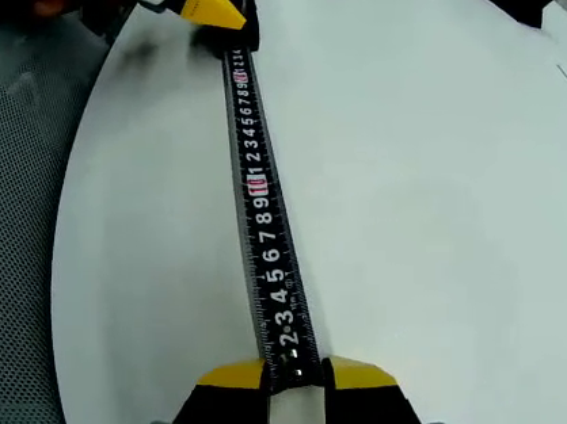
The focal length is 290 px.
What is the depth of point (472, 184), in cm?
15.7
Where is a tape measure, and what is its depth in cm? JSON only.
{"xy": [276, 294], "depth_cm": 12.6}
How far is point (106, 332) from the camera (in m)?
0.135
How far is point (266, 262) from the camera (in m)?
0.133
